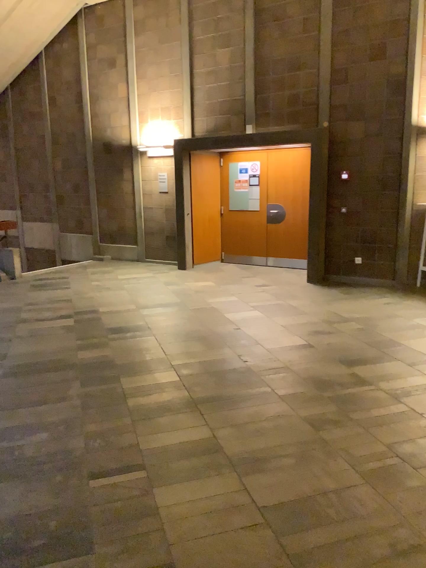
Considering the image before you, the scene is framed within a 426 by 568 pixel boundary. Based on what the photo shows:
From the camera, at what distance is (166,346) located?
442 cm

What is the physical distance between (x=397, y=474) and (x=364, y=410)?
28.1 inches

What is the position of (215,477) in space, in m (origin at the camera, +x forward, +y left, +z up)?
(2.46, -0.02, -1.04)

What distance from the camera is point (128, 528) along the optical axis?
2111mm

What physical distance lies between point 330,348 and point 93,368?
6.97 feet

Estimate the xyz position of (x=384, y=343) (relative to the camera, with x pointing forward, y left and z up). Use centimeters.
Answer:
(443, -161, -62)

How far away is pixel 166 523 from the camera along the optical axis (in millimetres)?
2139

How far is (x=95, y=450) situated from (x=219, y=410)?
0.87m

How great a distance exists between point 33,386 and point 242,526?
216 centimetres

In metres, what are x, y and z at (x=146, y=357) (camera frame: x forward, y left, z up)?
(4.15, 0.58, -0.70)

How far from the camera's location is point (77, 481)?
2.44 metres

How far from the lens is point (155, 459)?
2.63 m

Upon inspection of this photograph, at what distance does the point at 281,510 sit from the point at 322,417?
0.96 meters

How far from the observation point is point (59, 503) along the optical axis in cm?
228

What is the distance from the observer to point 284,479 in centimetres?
243

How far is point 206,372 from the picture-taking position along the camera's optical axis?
382 centimetres

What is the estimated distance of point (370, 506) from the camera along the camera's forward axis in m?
2.23
